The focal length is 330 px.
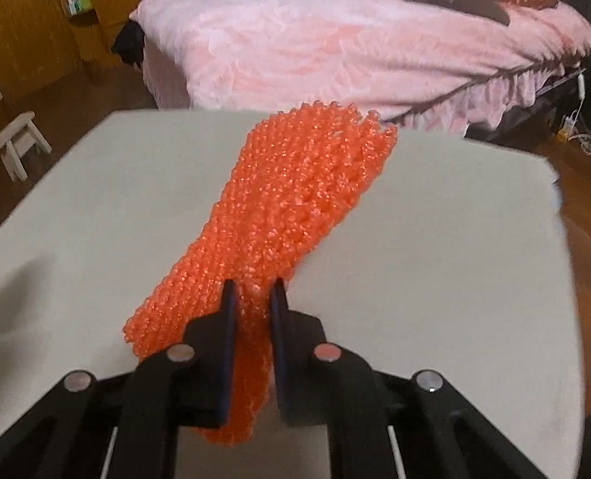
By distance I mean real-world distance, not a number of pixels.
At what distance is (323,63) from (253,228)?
1.558ft

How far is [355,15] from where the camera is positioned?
1.895 ft

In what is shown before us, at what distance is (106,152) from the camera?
1.163 feet

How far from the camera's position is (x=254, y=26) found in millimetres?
516

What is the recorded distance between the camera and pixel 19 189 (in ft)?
4.049

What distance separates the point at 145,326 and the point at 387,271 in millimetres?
155

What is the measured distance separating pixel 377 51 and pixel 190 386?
0.611 metres

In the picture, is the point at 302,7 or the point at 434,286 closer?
the point at 434,286

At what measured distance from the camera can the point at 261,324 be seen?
117mm

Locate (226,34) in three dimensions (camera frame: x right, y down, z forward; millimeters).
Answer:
(-115, -363, 502)

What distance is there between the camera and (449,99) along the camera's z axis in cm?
62.2

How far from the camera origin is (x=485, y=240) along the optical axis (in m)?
0.228

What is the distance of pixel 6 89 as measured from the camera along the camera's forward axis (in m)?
2.122

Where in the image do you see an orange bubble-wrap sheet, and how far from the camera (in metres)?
(295, 207), 0.135 metres

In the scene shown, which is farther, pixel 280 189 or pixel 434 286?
pixel 434 286

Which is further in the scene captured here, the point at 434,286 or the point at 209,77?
the point at 209,77

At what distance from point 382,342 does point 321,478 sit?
0.285 feet

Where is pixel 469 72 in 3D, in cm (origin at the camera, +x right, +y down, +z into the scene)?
(39.9, -35.2, 59.5)
